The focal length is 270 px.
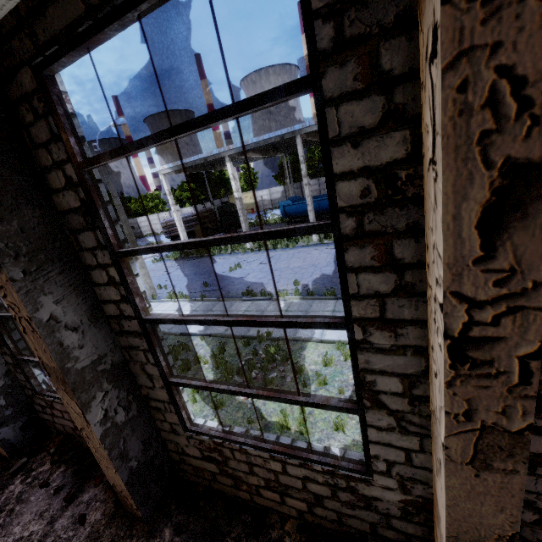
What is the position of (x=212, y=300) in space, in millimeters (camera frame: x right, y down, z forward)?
(-3078, 1528, 14172)

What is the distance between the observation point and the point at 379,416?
2.79 metres

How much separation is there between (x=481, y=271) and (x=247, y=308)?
37.9ft

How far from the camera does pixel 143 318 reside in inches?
146

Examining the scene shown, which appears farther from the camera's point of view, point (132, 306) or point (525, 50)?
point (132, 306)

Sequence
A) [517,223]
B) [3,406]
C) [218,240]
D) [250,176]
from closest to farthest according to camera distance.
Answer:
1. [517,223]
2. [218,240]
3. [3,406]
4. [250,176]

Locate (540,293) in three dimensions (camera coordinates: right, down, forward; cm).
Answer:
(120, 10, 120)

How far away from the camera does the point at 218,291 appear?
50.4 feet

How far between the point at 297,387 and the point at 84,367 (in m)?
5.17

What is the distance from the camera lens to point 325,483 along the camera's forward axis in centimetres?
353

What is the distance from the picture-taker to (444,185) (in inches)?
46.7

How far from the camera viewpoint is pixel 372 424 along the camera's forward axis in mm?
2871

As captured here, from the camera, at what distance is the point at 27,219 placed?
319 centimetres

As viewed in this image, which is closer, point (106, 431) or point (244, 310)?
point (106, 431)

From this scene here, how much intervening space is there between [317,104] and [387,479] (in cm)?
389

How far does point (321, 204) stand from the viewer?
22750 mm

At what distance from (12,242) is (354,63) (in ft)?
12.6

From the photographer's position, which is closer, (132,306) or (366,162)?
(366,162)

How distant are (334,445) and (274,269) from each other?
472 inches

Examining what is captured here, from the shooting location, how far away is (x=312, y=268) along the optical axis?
15.8m

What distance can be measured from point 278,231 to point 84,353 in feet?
10.6

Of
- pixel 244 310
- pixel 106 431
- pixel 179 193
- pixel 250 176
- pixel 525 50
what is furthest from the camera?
pixel 250 176

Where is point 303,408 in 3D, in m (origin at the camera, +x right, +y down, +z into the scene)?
(0.77, 3.23, 6.36)
